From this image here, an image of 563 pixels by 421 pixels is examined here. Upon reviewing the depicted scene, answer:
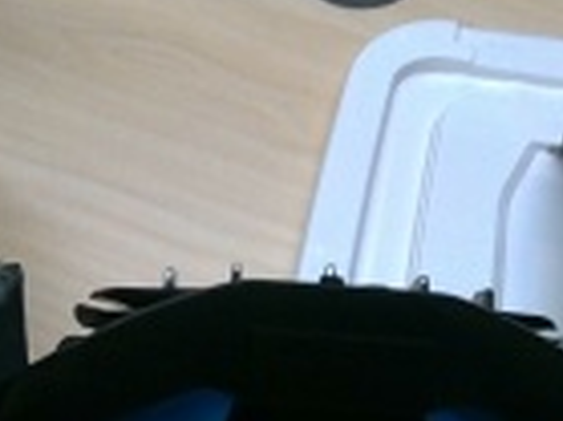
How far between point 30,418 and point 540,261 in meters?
0.244

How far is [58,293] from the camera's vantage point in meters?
0.287

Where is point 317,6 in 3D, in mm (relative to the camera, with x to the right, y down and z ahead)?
(15, -85, 375)

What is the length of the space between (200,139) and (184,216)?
0.036m

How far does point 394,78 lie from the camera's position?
0.341 meters

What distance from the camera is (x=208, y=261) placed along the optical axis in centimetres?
29.5

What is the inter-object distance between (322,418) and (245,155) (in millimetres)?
250

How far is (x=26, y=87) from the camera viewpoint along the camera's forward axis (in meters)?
0.346

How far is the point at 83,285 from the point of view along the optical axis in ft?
0.948

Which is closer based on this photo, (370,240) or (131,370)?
(131,370)

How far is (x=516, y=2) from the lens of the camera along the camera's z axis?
37.6cm

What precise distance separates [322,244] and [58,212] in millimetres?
93

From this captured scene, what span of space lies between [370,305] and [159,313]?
1.8 centimetres

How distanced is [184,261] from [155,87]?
84 millimetres

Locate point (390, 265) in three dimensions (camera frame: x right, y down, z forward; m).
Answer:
(0.036, 0.019, 0.294)

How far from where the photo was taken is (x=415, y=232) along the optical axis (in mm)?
302

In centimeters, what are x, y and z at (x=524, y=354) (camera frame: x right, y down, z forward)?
(2.0, 1.2, 7.5)

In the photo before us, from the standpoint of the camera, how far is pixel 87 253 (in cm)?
29.8

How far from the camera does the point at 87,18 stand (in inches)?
14.64
